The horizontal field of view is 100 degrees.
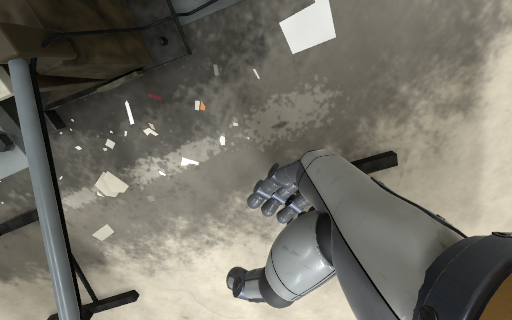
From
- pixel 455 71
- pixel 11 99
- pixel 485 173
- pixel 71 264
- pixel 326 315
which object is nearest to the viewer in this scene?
pixel 71 264

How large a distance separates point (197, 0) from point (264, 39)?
238 millimetres

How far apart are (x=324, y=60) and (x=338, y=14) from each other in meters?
0.138

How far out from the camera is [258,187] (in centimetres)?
19.5

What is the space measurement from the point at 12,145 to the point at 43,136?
141mm

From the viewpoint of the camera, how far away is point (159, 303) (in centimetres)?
130.7

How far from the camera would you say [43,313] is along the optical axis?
4.448ft

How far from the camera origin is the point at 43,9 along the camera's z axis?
46.7 cm

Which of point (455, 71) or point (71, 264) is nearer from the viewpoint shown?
point (71, 264)

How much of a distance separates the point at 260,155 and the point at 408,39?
2.135 ft

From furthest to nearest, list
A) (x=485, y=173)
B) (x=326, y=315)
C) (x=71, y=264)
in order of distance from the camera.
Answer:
(x=326, y=315) > (x=485, y=173) > (x=71, y=264)

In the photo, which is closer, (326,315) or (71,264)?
(71,264)

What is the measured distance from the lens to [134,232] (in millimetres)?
1080

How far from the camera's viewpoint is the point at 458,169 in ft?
3.029

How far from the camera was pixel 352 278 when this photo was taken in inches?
2.80

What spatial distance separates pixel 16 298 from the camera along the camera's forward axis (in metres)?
1.298

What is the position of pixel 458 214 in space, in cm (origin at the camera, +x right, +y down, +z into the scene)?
(95.5, 25.7, 102.0)

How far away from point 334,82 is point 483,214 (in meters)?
0.981

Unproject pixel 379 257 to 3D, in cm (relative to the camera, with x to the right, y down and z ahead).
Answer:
(3.8, 3.0, 6.7)

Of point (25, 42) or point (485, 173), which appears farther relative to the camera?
point (485, 173)

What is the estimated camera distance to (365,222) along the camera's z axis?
0.076 meters

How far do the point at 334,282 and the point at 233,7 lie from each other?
1.389 meters

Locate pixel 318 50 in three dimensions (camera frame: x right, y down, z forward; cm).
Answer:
(21.4, -37.6, 74.2)
